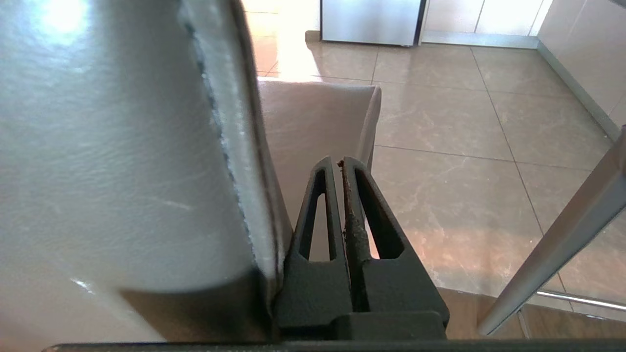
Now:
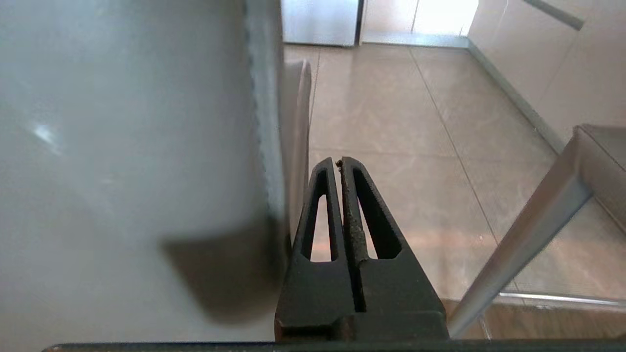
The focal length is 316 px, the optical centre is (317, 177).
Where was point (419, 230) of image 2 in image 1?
[465, 229]
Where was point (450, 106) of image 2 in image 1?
[510, 109]
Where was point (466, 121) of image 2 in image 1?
[526, 125]
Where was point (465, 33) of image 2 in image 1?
[535, 33]
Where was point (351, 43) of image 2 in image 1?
[410, 43]
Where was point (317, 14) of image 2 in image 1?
[377, 14]
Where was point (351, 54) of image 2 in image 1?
[410, 54]
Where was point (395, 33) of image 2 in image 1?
[458, 34]
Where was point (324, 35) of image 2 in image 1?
[383, 35]
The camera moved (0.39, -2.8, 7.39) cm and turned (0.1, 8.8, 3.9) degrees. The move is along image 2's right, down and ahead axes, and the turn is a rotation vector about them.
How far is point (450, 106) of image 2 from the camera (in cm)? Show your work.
Same point in image 1: (510, 109)
Lens distortion: small
Without the rotation = (510, 109) rotated by (-0.1, -8.8, -3.9) degrees = (444, 104)
Shift in x = 444 - 450 = -6 px, too small to triangulate
Depth by eye ≈ 162.0 cm
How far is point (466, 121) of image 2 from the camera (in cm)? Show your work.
Same point in image 1: (526, 125)
Lens distortion: small
Without the rotation = (526, 125) rotated by (-0.1, -8.8, -3.9) degrees = (459, 118)
Shift in x = 459 - 466 = -7 px, too small to triangulate
Depth by eye ≈ 150.7 cm
